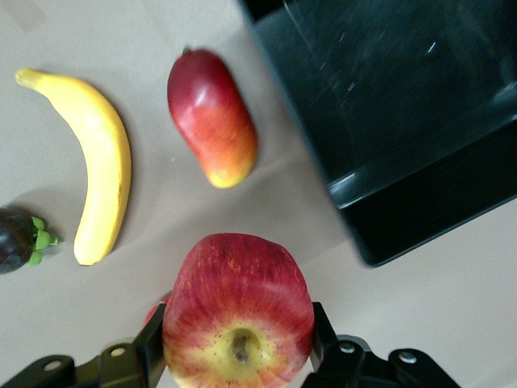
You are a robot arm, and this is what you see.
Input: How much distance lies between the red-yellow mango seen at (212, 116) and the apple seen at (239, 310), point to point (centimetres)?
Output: 17.2 cm
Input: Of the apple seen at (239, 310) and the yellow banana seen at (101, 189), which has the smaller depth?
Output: the apple
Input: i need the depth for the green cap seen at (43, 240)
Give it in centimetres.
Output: 30.9 cm
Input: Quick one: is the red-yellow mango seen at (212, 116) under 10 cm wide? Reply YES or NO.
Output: YES
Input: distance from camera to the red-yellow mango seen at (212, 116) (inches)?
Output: 9.8 in
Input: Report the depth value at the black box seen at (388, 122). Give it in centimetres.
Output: 32.2 cm
